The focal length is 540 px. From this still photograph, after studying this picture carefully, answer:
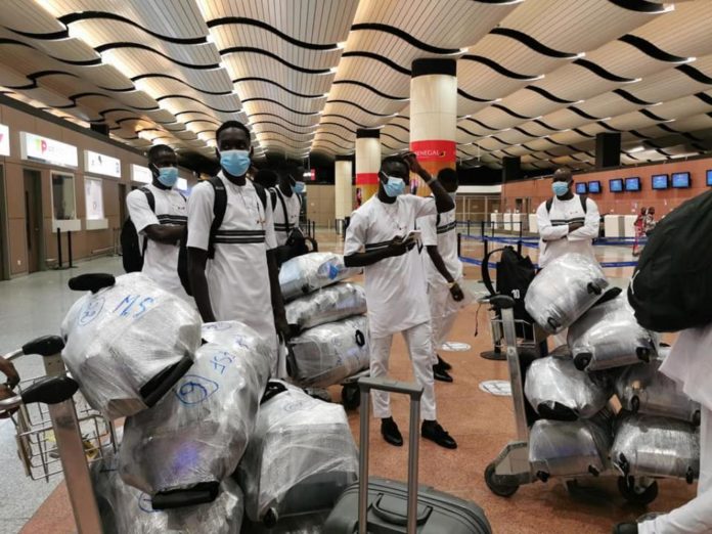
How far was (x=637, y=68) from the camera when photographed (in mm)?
16109

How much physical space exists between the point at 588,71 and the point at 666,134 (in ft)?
53.6

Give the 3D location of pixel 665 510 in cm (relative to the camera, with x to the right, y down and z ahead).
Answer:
(141, 112, 247)

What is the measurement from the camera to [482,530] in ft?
4.79

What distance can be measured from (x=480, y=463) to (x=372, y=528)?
1719 mm

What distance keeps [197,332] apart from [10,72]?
1793 cm

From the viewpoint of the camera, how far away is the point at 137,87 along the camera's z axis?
17.1 metres

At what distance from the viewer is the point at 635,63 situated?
15.8m

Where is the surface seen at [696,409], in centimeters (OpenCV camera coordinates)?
(136, 57, 217)

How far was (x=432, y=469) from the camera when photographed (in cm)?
289

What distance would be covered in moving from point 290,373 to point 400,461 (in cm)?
93

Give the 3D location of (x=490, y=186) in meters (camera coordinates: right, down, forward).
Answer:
(10.28, -6.14, 41.38)

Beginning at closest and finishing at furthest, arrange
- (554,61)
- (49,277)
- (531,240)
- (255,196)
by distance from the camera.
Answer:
(255,196), (531,240), (49,277), (554,61)

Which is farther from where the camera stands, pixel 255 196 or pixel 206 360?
pixel 255 196

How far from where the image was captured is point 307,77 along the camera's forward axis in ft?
50.4

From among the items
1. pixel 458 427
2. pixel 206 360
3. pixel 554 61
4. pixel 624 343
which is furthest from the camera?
pixel 554 61

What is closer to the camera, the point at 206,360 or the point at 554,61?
the point at 206,360

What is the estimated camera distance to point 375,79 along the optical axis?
16.8m

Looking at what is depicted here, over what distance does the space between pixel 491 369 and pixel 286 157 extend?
117 ft

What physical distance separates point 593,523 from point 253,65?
49.3 ft

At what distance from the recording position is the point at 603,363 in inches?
89.4

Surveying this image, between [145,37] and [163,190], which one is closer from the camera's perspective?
[163,190]

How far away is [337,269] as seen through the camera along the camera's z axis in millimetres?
3830
